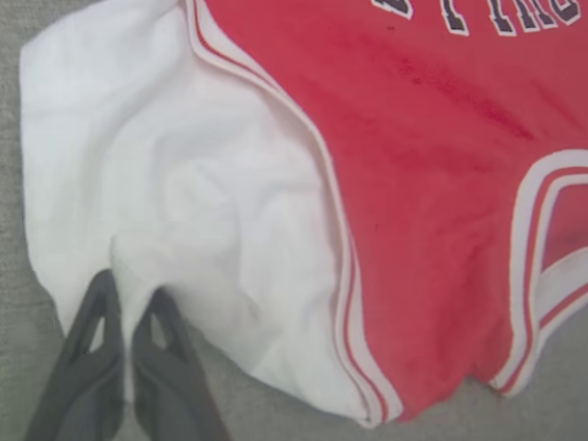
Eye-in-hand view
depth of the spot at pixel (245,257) It's about 0.154 m away.
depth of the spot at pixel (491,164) It's about 0.229 m away.
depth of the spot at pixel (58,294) It's about 0.122 m away.
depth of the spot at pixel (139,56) It's about 0.158 m away.
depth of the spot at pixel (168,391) It's about 0.070 m away.
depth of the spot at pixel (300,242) It's about 0.165 m away.
